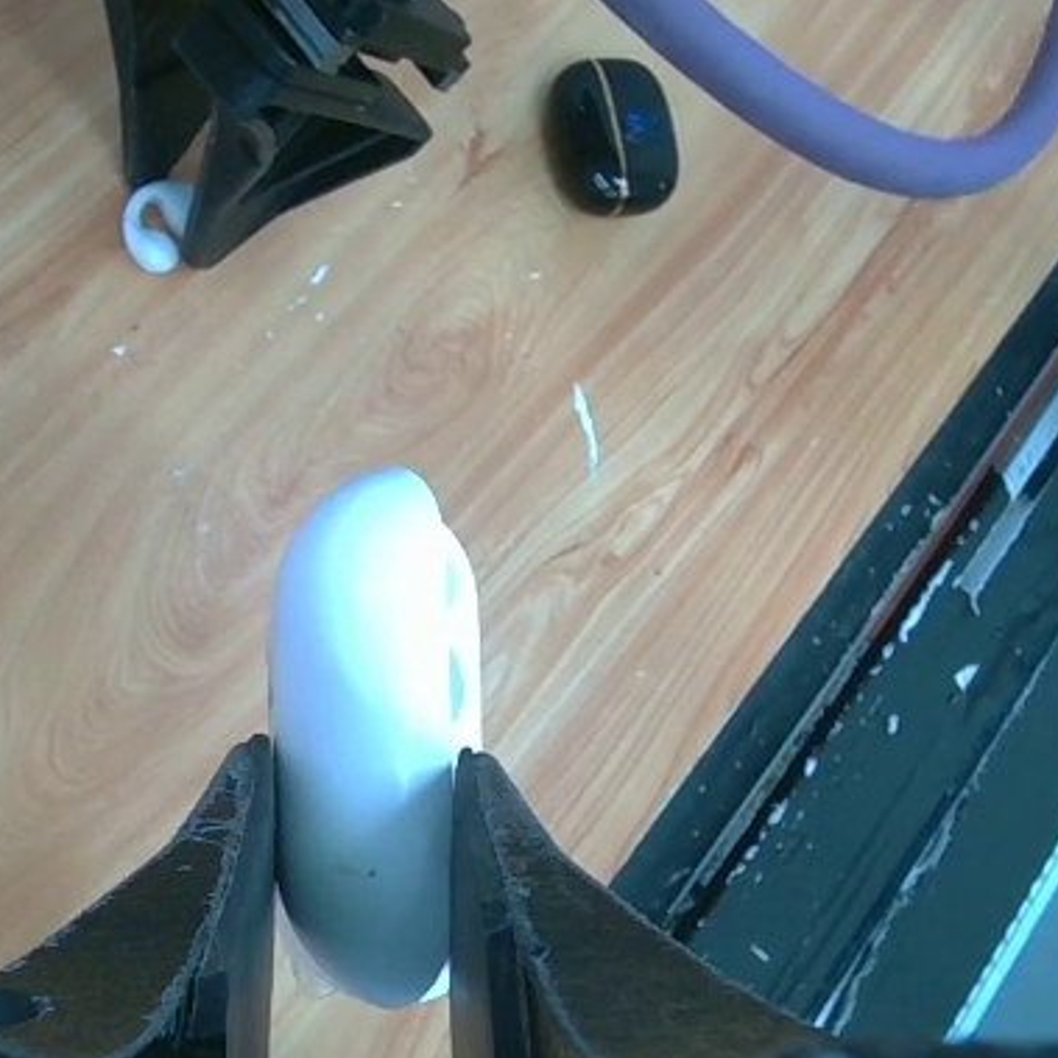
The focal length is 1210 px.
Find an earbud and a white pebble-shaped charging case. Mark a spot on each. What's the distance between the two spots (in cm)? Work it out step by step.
Earbud: at (152, 224), depth ≈ 36.3 cm
White pebble-shaped charging case: at (375, 662), depth ≈ 13.7 cm
Offset across the image ≈ 14.4 cm
Depth offset = 36.3 - 13.7 = 22.6 cm
Total distance = √(offset across the image² + depth offset²) = √(14.4² + 22.6²) = 26.8 cm
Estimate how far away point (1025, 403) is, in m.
0.507
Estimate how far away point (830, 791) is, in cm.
45.4
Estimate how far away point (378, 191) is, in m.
0.396
